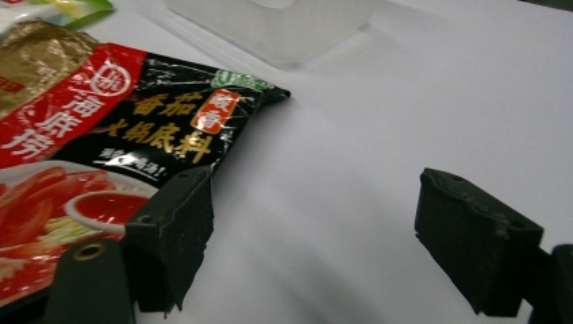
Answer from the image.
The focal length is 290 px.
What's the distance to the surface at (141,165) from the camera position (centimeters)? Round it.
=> 15 centimeters.
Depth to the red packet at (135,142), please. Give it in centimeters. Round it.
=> 16 centimeters.
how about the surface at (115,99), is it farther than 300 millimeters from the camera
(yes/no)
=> No.
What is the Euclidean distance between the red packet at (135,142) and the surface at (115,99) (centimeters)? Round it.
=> 6 centimeters.
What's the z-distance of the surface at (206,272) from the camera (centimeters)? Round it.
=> 14 centimeters.
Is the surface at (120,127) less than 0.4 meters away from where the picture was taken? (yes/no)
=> Yes.
